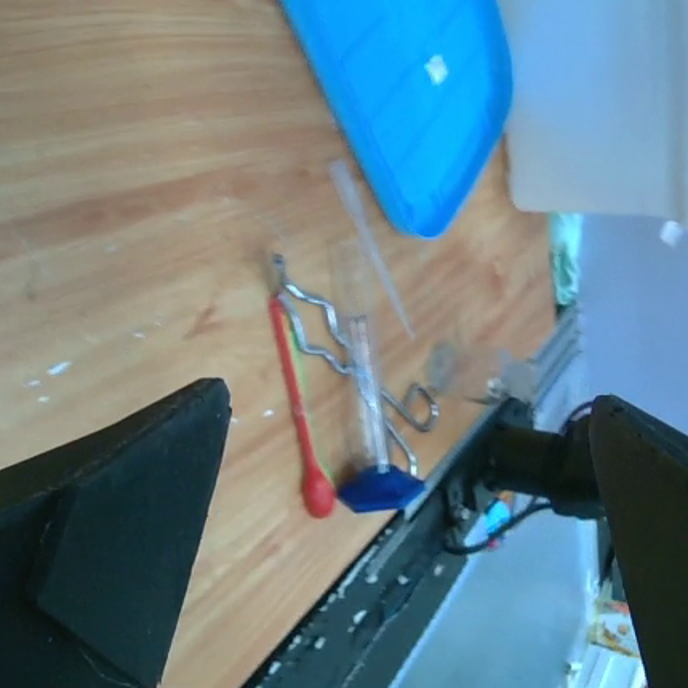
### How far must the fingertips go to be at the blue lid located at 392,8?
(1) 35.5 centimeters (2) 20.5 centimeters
1

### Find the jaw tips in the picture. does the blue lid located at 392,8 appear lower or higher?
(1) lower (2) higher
2

